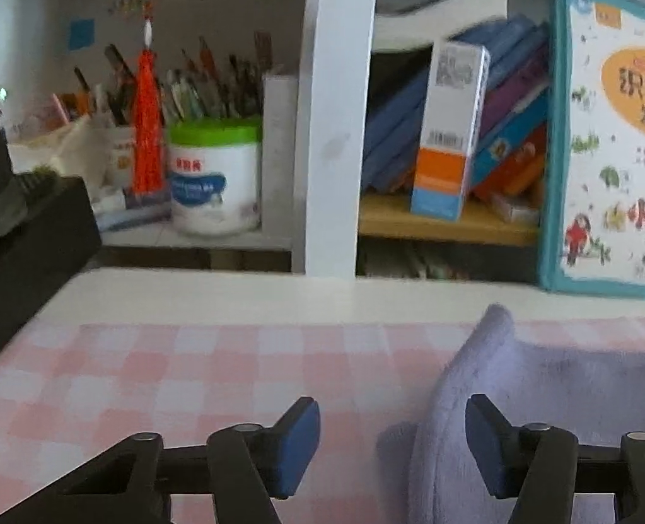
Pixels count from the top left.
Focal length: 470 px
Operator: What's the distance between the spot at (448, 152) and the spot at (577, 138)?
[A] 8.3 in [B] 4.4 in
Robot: B
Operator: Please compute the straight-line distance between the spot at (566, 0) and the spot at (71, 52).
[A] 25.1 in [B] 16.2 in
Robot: A
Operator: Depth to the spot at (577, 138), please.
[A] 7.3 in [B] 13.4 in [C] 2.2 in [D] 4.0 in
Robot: B
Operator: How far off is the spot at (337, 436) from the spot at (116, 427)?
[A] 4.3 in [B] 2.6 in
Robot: A
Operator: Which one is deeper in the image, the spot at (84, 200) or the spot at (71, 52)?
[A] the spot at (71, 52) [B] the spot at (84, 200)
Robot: A
